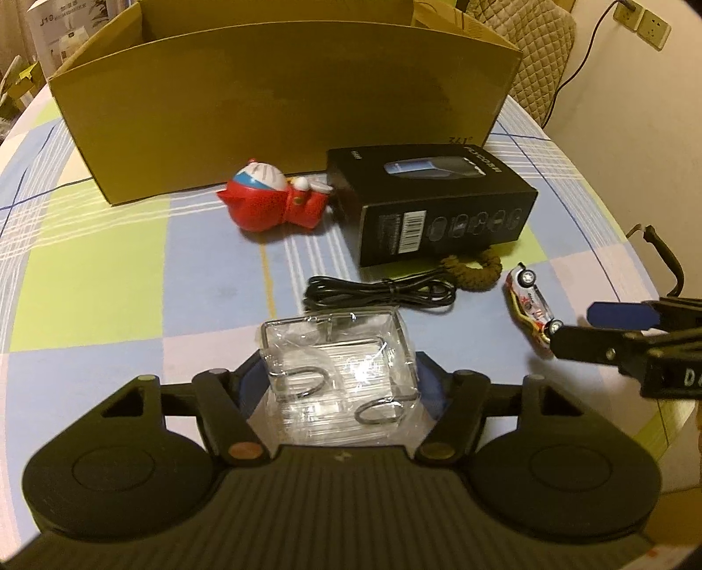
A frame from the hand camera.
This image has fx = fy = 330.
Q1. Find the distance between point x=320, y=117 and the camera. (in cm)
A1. Its depth is about 20.4 centimetres.

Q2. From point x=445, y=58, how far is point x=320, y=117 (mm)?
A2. roughly 96 millimetres

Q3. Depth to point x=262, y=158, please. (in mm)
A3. I'd estimate 225 millimetres.

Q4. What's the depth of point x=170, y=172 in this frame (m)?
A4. Maybe 0.211 metres.

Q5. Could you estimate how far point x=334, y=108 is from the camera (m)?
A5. It's about 0.199 metres away.

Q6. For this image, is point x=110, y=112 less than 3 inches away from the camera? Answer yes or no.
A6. No

